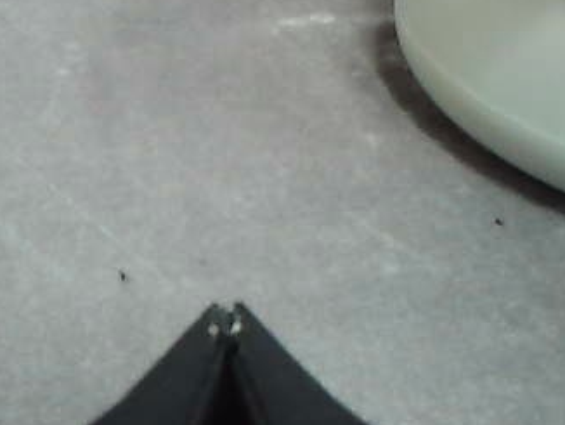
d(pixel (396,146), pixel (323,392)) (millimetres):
253
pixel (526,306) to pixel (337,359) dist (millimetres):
73
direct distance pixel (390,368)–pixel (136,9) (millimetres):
249
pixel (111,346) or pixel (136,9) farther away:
pixel (136,9)
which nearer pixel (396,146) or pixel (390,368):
pixel (390,368)
